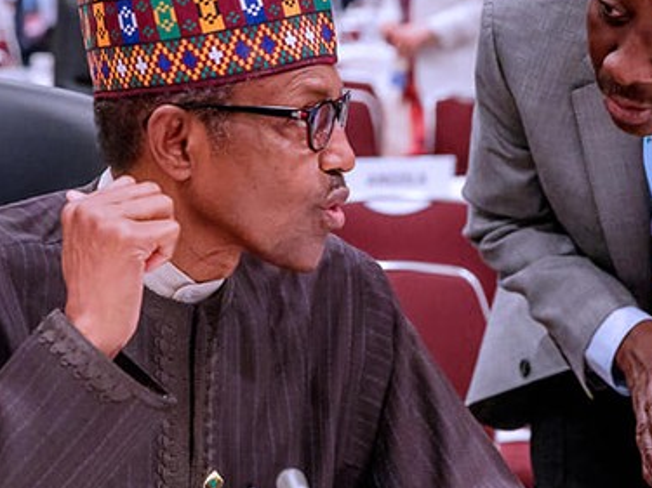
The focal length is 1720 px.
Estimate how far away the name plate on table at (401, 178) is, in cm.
387.9
